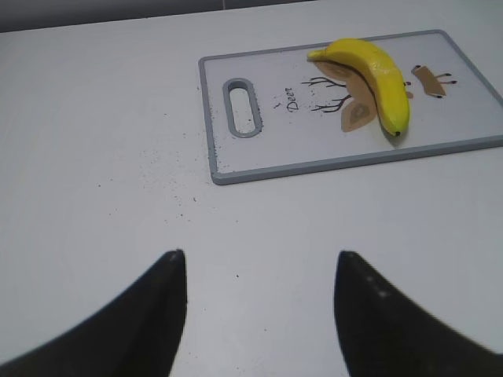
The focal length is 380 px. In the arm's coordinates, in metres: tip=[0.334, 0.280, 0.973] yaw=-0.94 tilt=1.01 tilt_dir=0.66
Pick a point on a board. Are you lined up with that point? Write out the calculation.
Board: at (259, 166)
Spot straight below the gripper: below the image
Gap right in the image ≈ -0.008 m
Gap up in the image ≈ 0.224 m
Image right, in the arm's axes = (cos(yaw), sin(yaw)) = (cos(-0.94), sin(-0.94)) = (0.590, -0.808)
Image up, in the arm's axes = (-sin(yaw), cos(yaw)) = (0.808, 0.590)
Move = gap right · image right + gap up · image up = -0.008 · (0.590, -0.808) + 0.224 · (0.808, 0.590) = (0.176, 0.139) m
New position = tip + move = (0.334, 0.280) + (0.176, 0.139) = (0.510, 0.419) m
Length of the move = √(0.176² + 0.139²) = 0.224 m
Lined up (within 0.02 m)? 0.224 ≥ 0.02, so no
